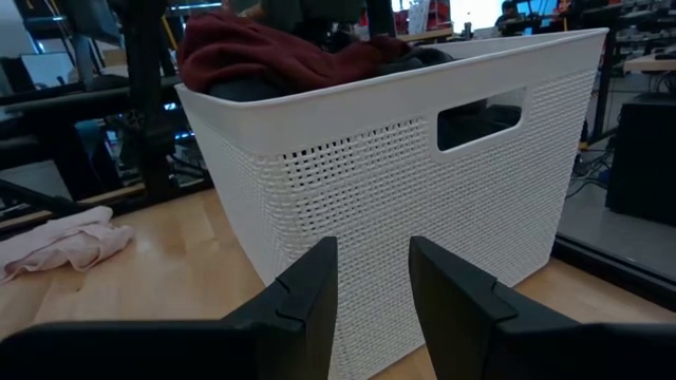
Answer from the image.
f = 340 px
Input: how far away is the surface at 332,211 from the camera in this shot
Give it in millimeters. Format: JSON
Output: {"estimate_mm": 191}
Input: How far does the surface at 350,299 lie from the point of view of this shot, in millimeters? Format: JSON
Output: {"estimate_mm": 222}
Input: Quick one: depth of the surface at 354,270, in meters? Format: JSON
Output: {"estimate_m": 0.215}
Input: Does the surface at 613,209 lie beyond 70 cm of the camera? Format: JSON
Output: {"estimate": true}
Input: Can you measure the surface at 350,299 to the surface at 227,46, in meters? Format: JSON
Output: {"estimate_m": 0.192}
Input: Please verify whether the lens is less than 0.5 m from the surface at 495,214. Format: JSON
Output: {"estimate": true}
